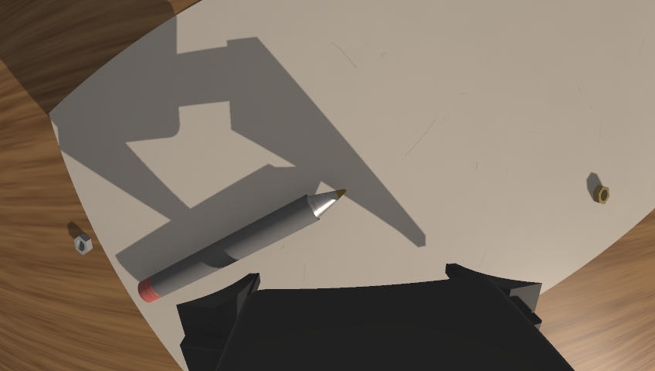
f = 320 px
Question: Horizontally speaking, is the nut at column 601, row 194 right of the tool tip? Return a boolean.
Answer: True

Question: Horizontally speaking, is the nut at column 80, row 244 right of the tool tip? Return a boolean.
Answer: False

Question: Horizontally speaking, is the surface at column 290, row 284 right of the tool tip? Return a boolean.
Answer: False

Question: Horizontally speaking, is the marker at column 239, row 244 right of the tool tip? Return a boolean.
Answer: False

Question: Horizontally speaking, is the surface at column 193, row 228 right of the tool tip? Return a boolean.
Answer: False

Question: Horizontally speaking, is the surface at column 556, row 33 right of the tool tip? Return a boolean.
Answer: True

